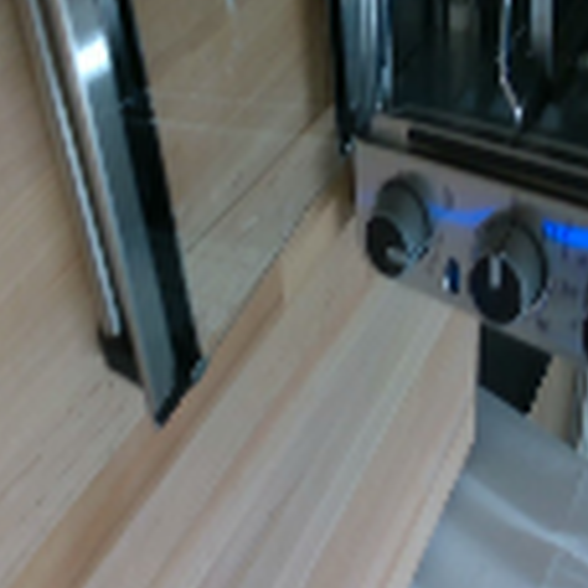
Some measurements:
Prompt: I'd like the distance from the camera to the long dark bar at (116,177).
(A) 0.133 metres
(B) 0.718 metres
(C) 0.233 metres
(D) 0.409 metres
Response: C

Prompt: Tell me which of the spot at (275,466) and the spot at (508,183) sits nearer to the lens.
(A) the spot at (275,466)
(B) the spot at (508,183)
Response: B

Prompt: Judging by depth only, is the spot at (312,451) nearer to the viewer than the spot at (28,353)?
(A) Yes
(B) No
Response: B

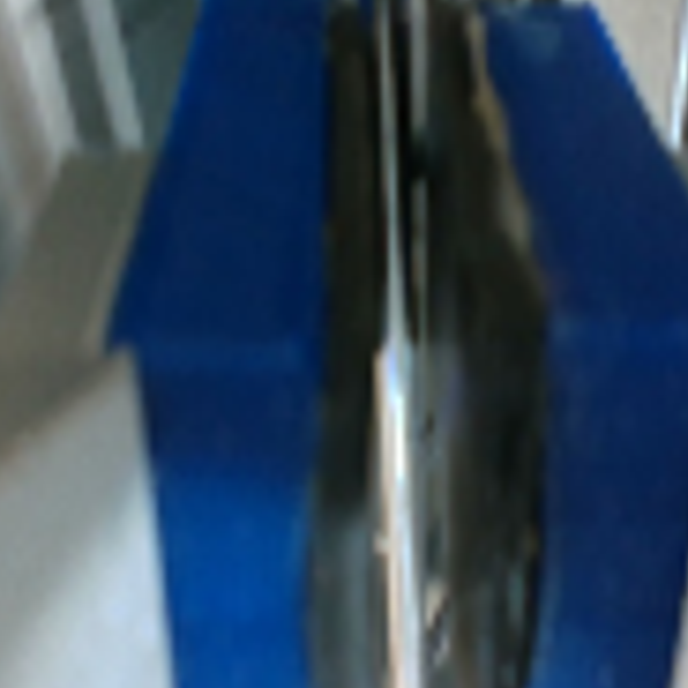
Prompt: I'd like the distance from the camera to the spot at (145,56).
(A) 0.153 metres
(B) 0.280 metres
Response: A

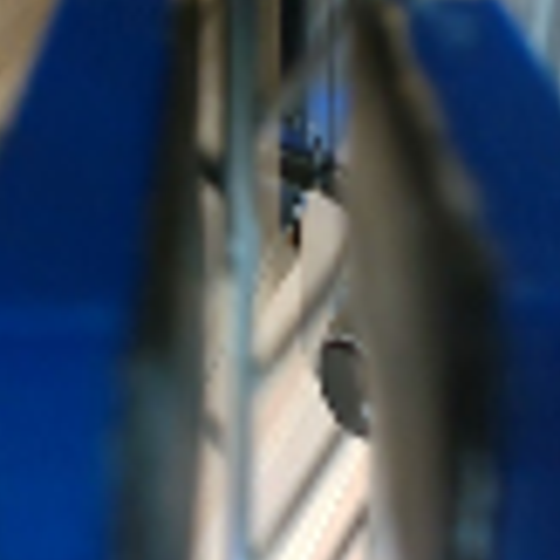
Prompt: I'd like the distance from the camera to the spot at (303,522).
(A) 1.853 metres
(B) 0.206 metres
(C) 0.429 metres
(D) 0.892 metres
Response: C

